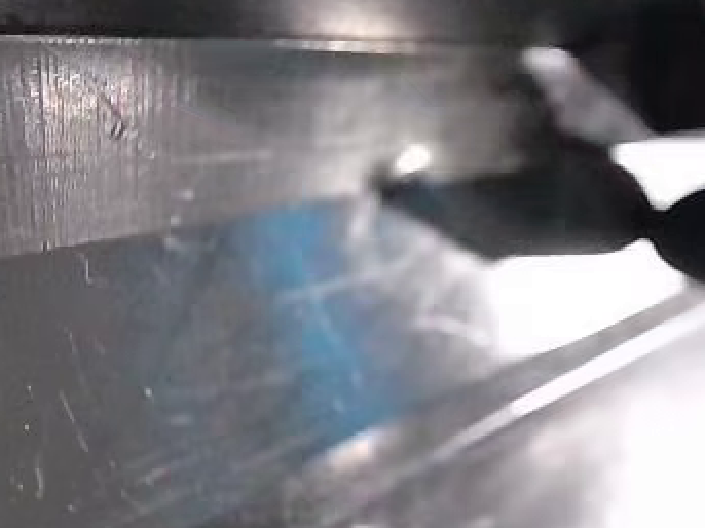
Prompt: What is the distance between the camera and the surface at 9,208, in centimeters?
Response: 6.8 cm

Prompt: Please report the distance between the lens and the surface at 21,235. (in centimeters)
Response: 6.9 cm

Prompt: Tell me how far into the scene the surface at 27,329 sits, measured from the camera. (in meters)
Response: 0.071 m

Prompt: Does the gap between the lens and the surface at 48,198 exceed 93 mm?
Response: nope

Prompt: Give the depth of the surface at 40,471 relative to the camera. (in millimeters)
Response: 73 mm

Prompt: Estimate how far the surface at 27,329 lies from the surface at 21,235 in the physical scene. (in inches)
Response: 0.4 in

